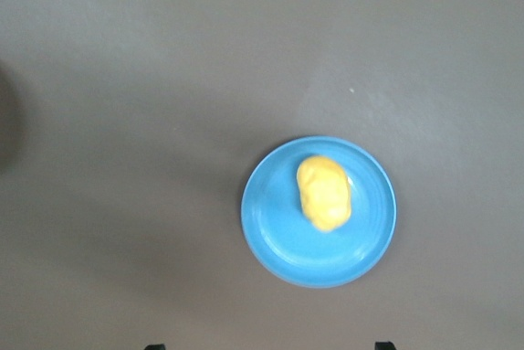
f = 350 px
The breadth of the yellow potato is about 59 millimeters.
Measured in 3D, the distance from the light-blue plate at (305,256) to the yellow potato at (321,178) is 121 millimeters.
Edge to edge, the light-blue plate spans 198 millimeters.
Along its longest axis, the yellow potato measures 90 millimeters.
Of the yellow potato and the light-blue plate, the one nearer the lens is the yellow potato.
